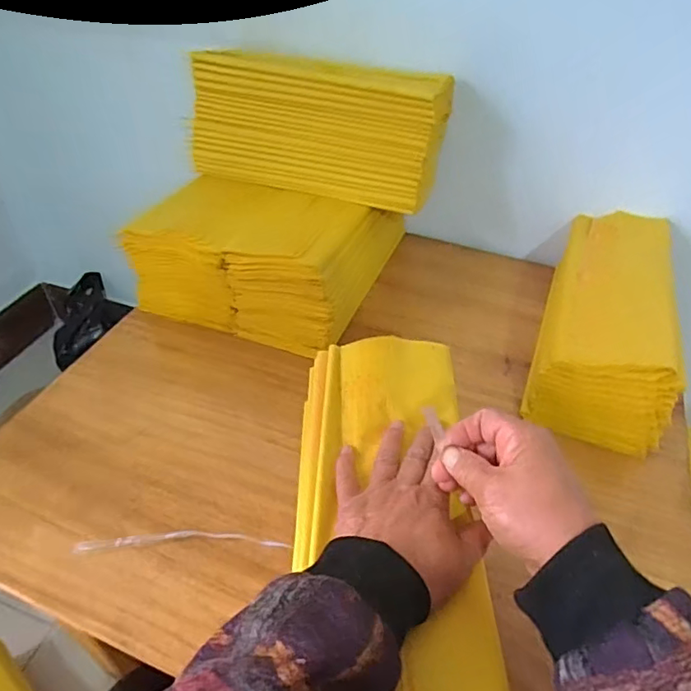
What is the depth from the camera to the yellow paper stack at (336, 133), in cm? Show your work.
Edge pixels: (193, 115), (441, 147)
Real size across the line of sight: about 34.0 cm
Size in the image = sqrt((441 - 193)^2 + (147 - 115)^2) = 250 px
Focal length: about 530 px
Depth = focal length * real size / size in the image = 530 * 34.0 / 250 = 72.1 cm
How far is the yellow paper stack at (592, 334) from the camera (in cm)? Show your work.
Edge pixels: (647, 217), (590, 444)
Real size across the line of sight: about 28.0 cm
Size in the image = sqrt((647 - 590)^2 + (444 - 217)^2) = 234 px
Depth = focal length * real size / size in the image = 530 * 28.0 / 234 = 63.4 cm
